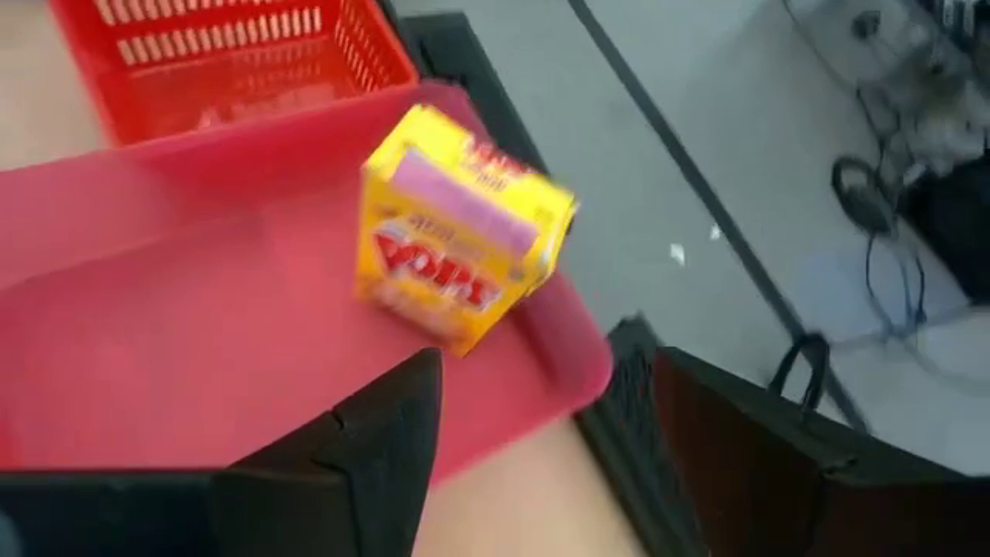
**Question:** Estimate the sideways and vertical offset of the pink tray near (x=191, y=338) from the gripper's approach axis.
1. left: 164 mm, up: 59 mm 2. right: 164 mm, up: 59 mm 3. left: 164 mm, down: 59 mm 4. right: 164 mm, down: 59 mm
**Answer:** 3. left: 164 mm, down: 59 mm

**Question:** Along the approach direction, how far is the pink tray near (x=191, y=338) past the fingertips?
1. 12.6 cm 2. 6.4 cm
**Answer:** 1. 12.6 cm

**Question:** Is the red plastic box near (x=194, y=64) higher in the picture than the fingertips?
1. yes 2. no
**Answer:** 1. yes

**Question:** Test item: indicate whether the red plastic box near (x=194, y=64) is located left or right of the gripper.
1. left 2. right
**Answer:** 1. left

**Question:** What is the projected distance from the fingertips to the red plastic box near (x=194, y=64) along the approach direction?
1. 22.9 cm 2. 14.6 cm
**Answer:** 1. 22.9 cm

